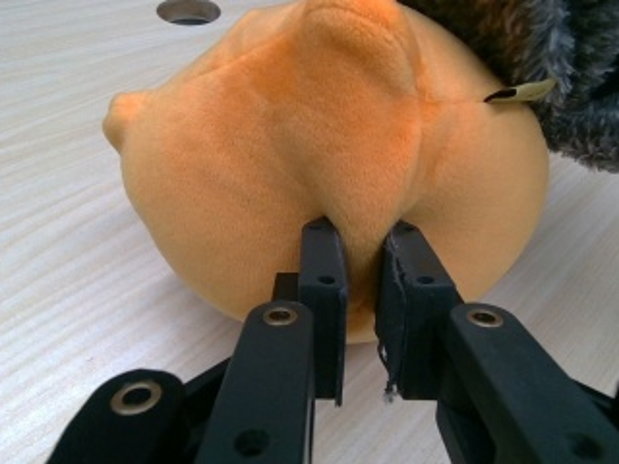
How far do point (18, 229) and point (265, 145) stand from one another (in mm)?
157

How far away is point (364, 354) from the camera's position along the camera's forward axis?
0.560ft

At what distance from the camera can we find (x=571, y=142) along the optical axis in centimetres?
13.2

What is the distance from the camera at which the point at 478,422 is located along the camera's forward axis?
6.5 centimetres

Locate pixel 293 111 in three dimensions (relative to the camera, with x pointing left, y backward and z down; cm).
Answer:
(0.3, -9.0, -2.6)

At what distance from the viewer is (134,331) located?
6.59 inches

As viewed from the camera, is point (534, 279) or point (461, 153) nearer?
point (461, 153)

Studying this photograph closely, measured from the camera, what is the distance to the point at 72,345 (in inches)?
6.35

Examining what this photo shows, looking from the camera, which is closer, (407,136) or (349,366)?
(407,136)

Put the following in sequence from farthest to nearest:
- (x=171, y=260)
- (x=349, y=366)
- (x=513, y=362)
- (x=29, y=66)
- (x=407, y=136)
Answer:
(x=29, y=66) > (x=349, y=366) > (x=171, y=260) > (x=407, y=136) > (x=513, y=362)

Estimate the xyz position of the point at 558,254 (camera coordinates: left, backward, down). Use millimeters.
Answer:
(-130, -215, 12)

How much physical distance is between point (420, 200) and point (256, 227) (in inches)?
1.57

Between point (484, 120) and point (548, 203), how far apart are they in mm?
152

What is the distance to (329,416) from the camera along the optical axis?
15.4 cm

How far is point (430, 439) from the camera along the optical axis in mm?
152

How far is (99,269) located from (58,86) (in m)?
0.147

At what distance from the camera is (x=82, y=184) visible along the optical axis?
21.3cm
